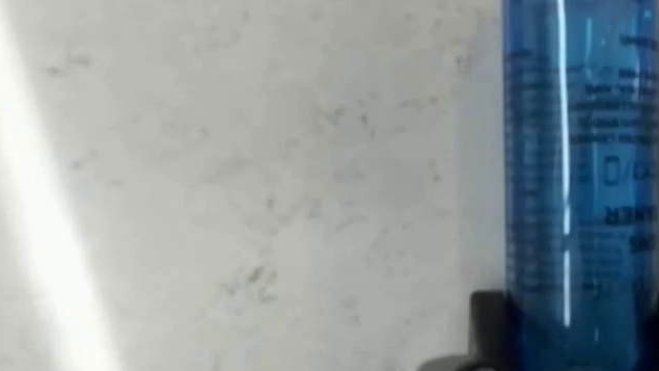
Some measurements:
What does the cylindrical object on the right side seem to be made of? Clear blue plastic
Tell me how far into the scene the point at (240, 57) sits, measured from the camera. 176 mm
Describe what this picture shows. A translucent blue bottle with dark printed text is on the right against a pale, mottled surface, with a bright streak of light on the left and dark parts at the bottom edge.
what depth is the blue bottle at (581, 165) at 142 mm
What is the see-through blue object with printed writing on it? A bottle
